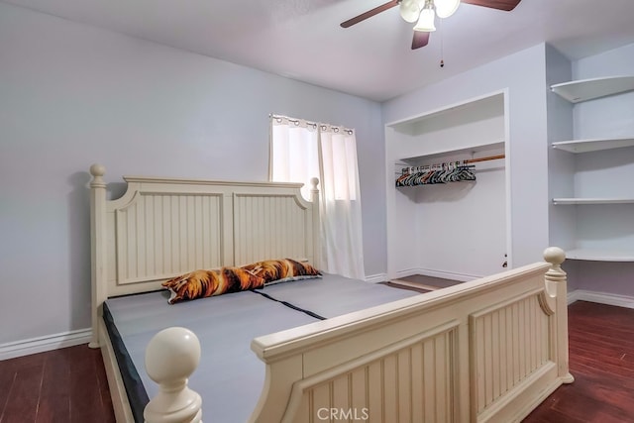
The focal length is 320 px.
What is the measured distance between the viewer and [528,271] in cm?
151

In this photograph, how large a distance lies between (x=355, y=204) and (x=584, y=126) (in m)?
2.41

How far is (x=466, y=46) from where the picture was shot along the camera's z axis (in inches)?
110

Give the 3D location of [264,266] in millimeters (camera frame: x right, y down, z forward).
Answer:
(-427, 447, 2574)

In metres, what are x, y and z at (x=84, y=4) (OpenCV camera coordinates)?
(-1.54, -1.37, 2.12)

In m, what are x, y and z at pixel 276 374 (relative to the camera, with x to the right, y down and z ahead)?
(-0.09, 0.36, 0.70)

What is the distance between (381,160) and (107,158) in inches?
120

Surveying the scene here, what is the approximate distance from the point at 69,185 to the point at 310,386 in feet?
7.95

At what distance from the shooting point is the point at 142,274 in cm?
242

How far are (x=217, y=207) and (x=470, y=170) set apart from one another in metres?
2.83

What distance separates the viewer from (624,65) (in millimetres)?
2885

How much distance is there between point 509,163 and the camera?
3.03m

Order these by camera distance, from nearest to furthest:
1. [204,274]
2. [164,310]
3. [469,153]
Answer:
[164,310], [204,274], [469,153]

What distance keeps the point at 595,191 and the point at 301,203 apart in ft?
9.40

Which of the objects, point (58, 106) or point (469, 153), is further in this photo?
point (469, 153)

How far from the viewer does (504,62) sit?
3049 millimetres

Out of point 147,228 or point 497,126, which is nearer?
point 147,228

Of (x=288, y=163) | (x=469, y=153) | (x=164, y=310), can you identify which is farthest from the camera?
(x=469, y=153)

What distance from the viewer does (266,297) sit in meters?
2.17

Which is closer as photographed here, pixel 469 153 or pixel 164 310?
pixel 164 310

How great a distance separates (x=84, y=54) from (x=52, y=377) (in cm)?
218

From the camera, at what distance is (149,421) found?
1.90 feet

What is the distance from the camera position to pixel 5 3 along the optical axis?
2.10 metres
